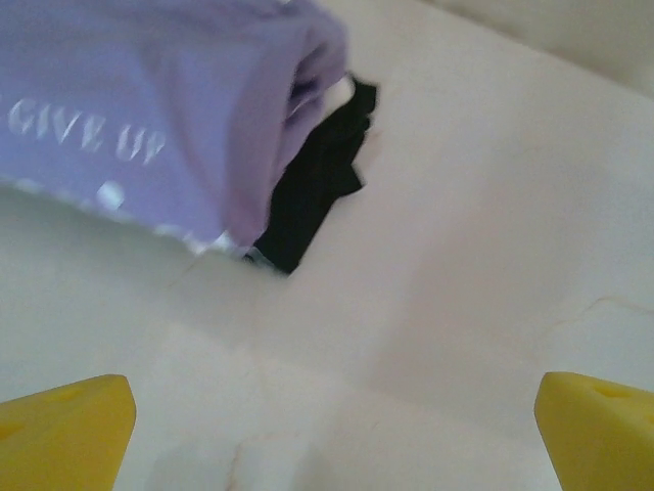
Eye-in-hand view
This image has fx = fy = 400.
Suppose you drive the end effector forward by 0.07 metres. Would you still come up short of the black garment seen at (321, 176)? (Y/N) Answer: Y.
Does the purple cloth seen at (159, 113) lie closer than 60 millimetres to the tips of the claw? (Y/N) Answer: N.
